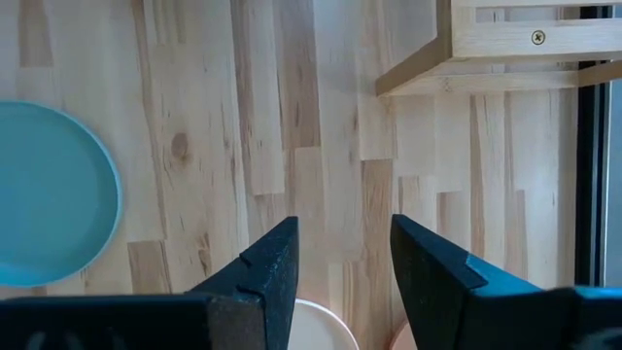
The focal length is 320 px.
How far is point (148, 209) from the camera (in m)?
0.343
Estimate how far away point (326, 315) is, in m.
0.374
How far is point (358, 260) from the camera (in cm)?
37.4
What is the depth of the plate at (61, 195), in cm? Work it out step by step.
Actual size ~ 17.2 cm
Edges: (61, 112), (61, 278)
Size in the image = 278 - 112 = 166 px
Distance = focal length * actual size / size in the image = 320 * 17.2 / 166 = 33.2 cm
